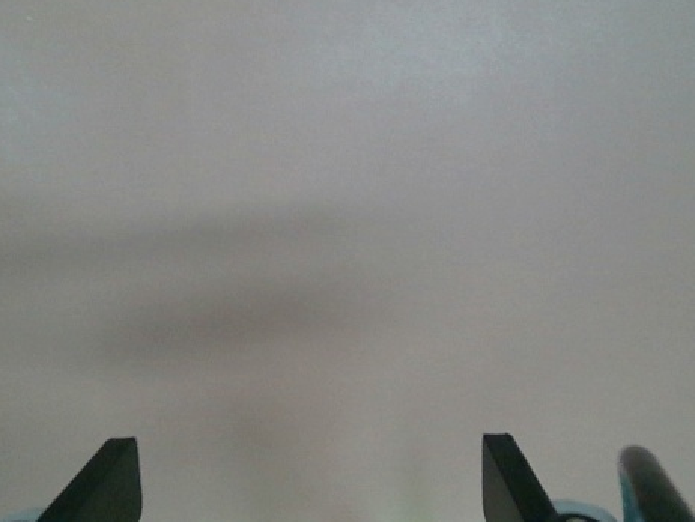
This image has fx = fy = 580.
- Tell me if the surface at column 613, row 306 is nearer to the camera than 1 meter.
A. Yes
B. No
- A
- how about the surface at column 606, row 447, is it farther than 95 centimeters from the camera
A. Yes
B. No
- B
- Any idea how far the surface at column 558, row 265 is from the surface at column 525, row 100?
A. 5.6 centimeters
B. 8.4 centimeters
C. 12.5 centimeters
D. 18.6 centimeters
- D
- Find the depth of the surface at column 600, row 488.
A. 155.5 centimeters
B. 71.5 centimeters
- B
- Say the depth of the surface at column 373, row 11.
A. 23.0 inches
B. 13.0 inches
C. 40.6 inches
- A
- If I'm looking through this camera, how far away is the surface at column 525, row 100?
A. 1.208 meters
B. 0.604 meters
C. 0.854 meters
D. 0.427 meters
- B
